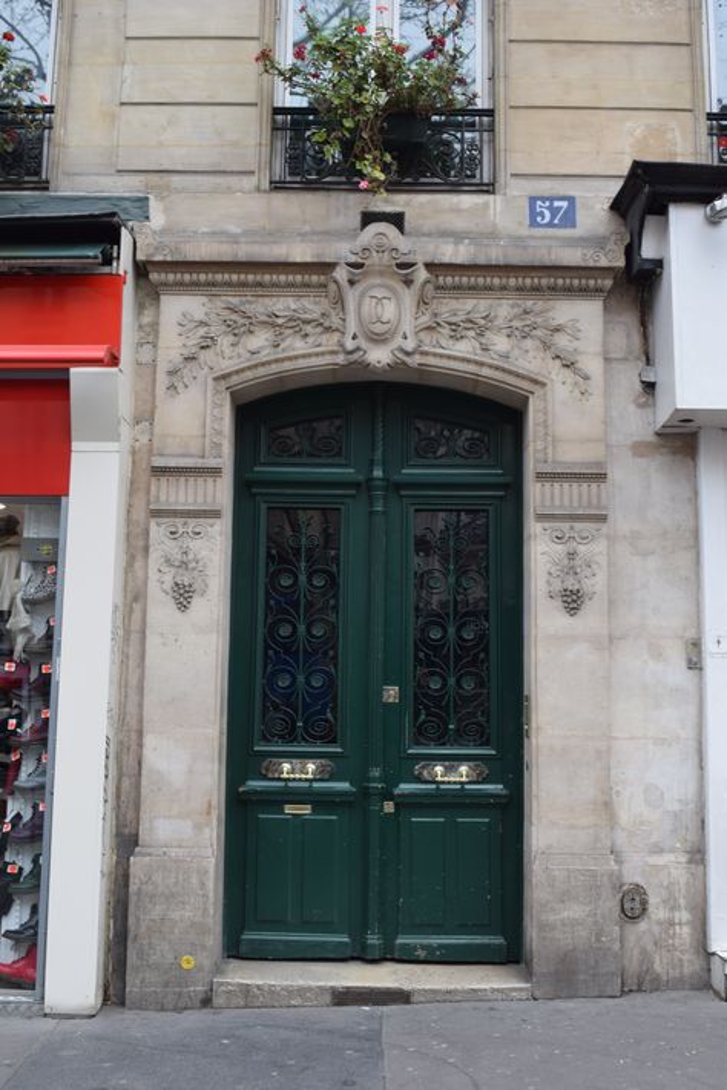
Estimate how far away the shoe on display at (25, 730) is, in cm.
614.8
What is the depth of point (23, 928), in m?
5.961
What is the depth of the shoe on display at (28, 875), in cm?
602.0
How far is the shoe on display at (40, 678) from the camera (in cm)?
616.8
